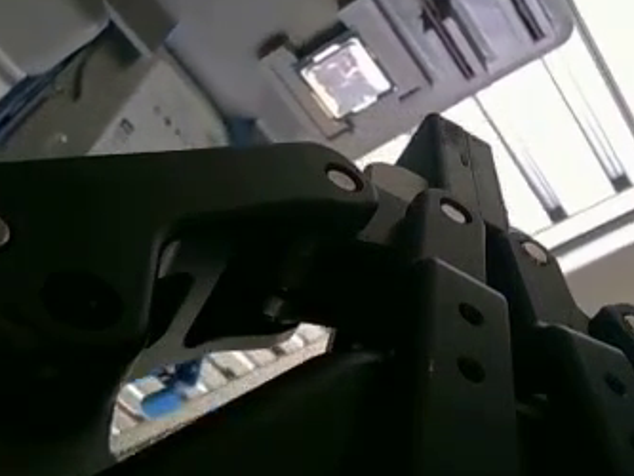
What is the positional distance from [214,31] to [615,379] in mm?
306

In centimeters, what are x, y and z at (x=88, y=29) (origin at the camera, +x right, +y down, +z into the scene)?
(-6.5, -6.0, 22.4)

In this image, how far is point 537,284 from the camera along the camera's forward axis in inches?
4.41

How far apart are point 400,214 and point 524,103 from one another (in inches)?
10.93

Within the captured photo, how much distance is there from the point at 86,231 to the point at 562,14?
306 millimetres

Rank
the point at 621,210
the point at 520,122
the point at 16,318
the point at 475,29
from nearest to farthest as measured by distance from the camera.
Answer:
the point at 16,318 < the point at 475,29 < the point at 520,122 < the point at 621,210

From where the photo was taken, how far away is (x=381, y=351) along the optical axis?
0.091 metres

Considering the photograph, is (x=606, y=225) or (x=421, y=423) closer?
(x=421, y=423)

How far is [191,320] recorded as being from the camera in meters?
0.100

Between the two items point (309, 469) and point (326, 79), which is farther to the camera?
point (326, 79)

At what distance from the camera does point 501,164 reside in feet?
1.297

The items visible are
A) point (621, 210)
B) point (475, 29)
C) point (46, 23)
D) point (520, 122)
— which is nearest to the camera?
point (46, 23)

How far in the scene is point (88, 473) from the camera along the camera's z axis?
0.240ft

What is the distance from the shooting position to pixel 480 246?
11.2 cm

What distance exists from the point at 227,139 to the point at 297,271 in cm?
27.7

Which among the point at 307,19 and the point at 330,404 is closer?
the point at 330,404

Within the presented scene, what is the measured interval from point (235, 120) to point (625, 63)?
0.198 meters

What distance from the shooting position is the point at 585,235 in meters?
0.418

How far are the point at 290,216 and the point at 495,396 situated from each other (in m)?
0.037

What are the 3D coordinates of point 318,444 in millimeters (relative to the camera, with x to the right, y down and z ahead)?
(0, 20, 75)

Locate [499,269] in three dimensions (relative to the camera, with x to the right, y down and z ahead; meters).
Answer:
(0.029, 0.005, 0.117)

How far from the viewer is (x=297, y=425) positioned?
76 millimetres

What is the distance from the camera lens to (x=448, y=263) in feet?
0.337
